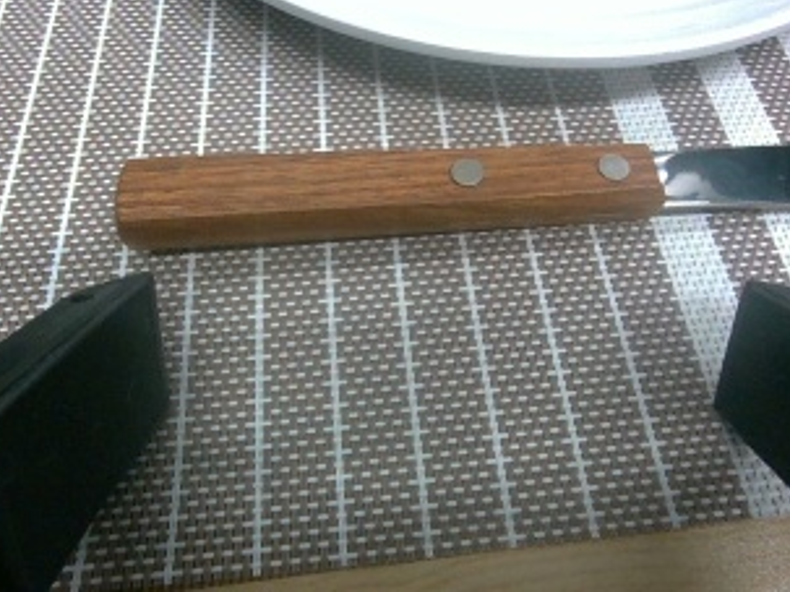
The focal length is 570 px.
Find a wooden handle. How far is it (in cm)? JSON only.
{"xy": [207, 202], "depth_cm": 9.8}
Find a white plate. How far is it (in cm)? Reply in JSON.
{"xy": [574, 16], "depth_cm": 13.0}
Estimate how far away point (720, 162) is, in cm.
11.2
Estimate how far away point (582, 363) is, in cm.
9.8
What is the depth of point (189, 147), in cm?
11.9
